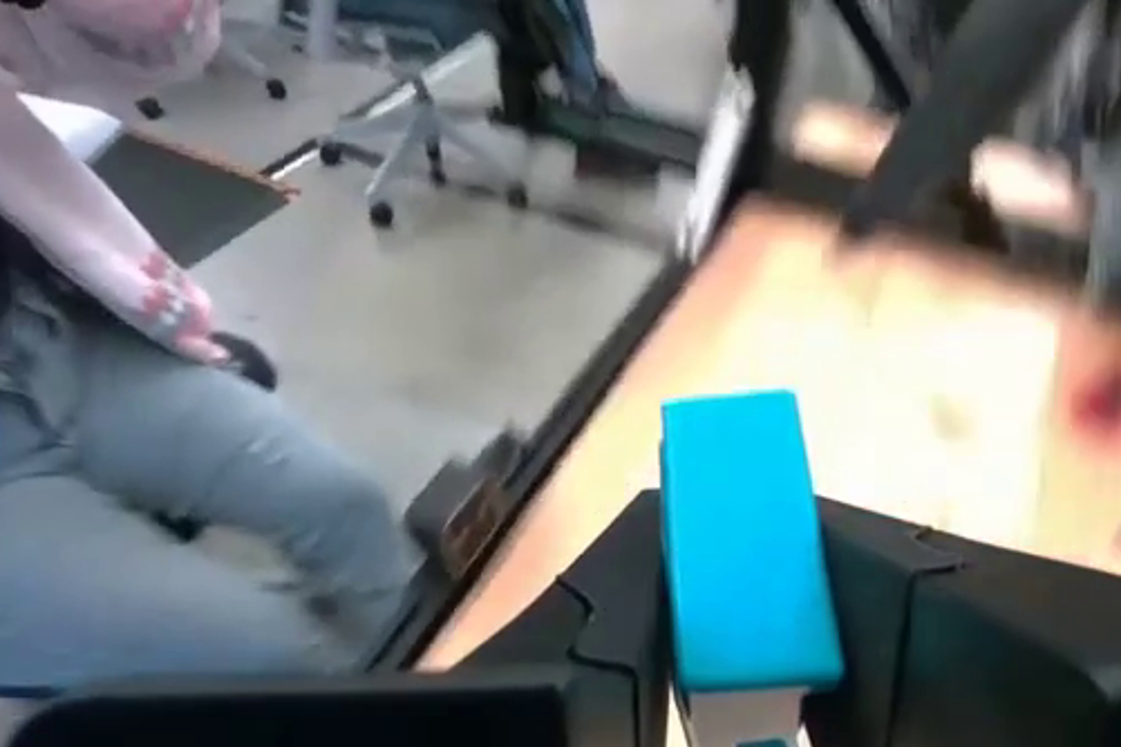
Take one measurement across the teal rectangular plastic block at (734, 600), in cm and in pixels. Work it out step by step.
Real size ≈ 1.7 cm
Edges: (670, 605), (828, 593)
Size in the image = √((828 − 670)² + (605 − 593)²) = 158 px
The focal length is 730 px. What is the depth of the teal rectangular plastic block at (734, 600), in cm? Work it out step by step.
Depth = focal length × real size ÷ size in the image = 730 × 1.7 ÷ 158 = 7.9 cm
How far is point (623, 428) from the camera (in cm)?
49.5
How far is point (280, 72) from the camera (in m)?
2.63
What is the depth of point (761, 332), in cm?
56.1
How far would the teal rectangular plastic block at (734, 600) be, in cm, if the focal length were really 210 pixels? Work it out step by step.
Depth = focal length × real size ÷ size in the image = 210 × 1.7 ÷ 158 = 2.3 cm
